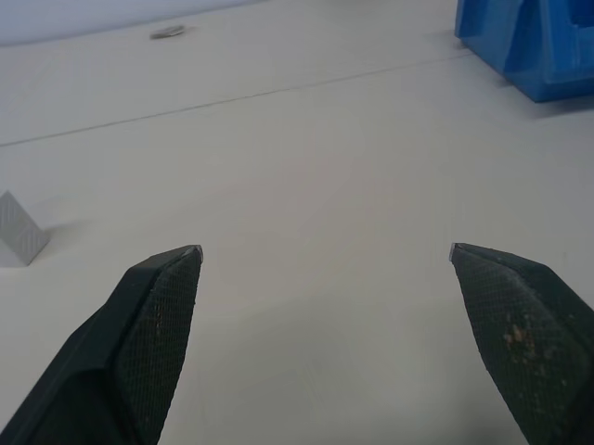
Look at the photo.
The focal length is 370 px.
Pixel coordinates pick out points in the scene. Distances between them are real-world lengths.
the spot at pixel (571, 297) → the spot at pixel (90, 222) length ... 221mm.
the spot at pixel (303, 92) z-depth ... 298mm.
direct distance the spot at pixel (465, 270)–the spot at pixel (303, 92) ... 239mm.
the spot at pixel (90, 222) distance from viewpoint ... 209mm.
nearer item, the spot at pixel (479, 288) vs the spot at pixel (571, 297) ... The spot at pixel (571, 297).
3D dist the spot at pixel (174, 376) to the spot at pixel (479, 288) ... 73mm.
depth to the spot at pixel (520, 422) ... 72mm.
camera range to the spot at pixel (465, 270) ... 94mm.
